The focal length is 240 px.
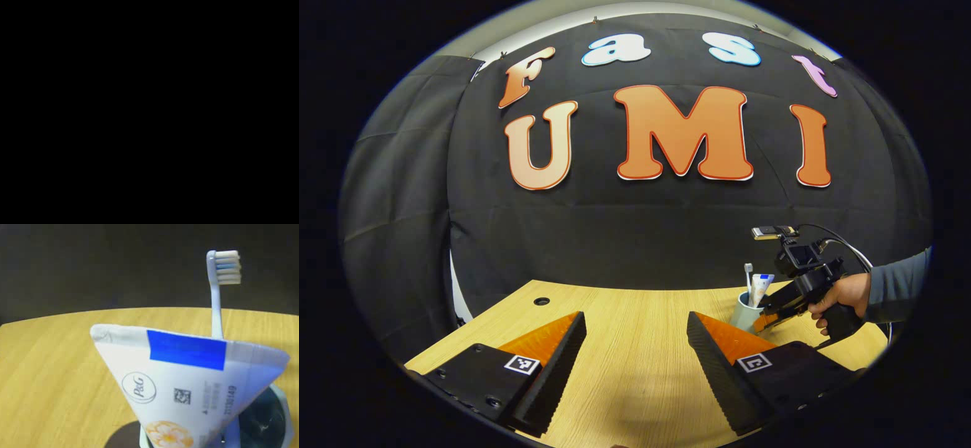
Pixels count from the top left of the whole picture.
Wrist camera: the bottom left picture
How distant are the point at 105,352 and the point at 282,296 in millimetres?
315

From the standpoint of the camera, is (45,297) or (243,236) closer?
(243,236)

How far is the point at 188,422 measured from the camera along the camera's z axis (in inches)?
3.09

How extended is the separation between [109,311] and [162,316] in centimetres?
12.4

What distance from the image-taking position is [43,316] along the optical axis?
530mm

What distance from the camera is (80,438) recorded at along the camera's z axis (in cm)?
26.5

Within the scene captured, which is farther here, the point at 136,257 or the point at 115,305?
the point at 115,305

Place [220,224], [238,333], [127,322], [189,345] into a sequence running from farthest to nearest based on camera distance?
[127,322]
[238,333]
[220,224]
[189,345]

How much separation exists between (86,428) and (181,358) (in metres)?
0.253

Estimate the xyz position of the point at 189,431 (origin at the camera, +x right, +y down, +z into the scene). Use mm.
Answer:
(14, 40, 80)

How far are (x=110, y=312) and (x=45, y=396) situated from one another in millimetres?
215

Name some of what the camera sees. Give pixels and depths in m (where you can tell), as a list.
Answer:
- toothbrush (216, 310)
- toothpaste (188, 399): 0.075 m

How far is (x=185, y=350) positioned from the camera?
0.232 feet

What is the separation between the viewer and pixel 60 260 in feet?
1.309

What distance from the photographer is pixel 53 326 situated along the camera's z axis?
50.2 cm

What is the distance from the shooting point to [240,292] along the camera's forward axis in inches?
13.25

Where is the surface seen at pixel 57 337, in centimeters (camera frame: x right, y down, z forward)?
(-19.4, -0.9, 46.6)

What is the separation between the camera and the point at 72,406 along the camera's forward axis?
0.311 meters
